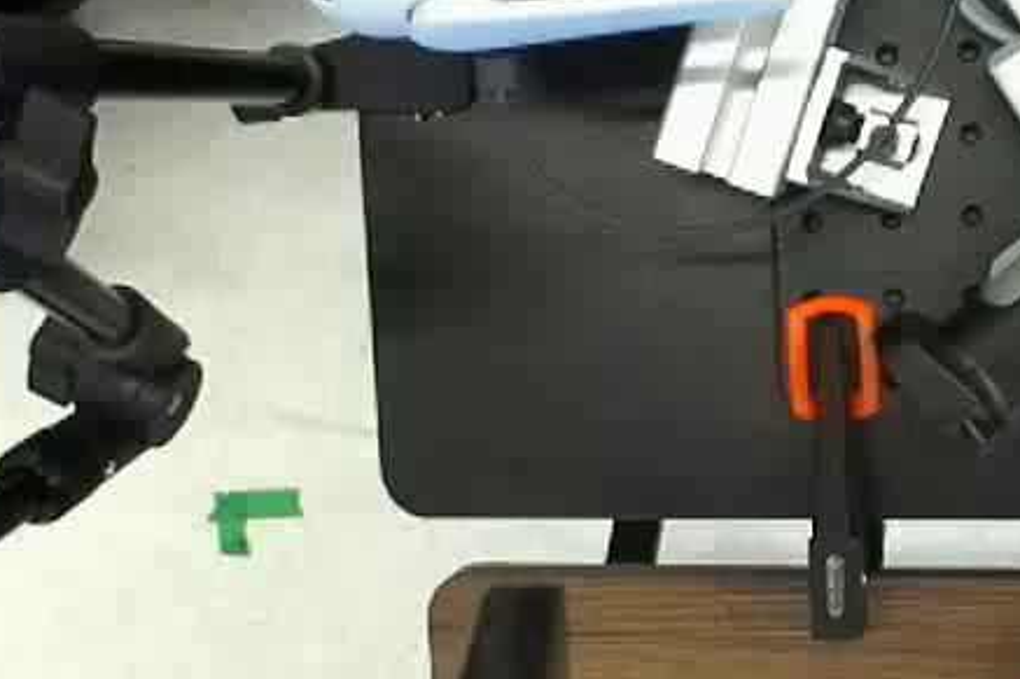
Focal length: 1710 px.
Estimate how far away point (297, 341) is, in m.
1.441
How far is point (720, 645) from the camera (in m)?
0.592
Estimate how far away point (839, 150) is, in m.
0.538
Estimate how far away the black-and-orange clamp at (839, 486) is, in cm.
55.3
